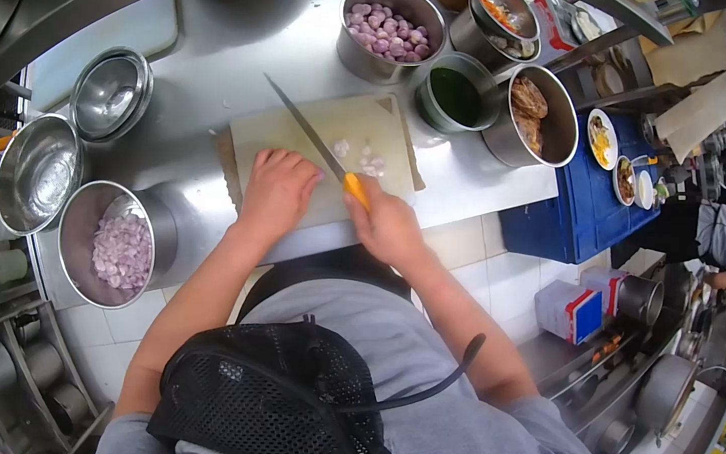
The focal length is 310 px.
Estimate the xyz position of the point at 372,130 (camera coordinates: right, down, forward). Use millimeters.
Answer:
(20, -167, 527)

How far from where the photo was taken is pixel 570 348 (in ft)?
5.265

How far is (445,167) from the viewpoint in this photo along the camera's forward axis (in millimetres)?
584

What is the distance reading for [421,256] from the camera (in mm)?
420

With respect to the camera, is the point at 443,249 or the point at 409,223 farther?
the point at 443,249

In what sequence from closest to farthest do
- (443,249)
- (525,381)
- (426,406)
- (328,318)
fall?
(426,406) < (328,318) < (525,381) < (443,249)

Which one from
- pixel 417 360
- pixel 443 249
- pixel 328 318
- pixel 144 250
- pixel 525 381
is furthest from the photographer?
pixel 443 249

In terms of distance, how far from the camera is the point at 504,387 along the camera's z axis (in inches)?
13.74

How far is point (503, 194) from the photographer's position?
616 millimetres

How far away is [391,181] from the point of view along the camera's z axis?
542mm

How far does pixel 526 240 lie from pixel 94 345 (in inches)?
87.51

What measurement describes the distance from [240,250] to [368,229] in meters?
0.178

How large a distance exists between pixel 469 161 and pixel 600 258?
6.432ft

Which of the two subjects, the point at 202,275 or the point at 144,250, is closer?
the point at 202,275

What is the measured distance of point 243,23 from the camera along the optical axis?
482 mm

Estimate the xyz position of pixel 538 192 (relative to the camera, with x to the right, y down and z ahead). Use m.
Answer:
(0.405, -0.082, 0.633)

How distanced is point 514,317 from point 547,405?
1.634 m

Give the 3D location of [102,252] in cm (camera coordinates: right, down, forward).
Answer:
(-45.2, 3.9, 40.7)

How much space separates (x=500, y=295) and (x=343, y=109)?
1.475 m

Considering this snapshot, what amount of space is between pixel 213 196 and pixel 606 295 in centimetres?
219.2

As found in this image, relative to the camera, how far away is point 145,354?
0.896 feet

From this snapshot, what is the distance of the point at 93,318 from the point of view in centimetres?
108.5

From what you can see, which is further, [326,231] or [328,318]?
[326,231]
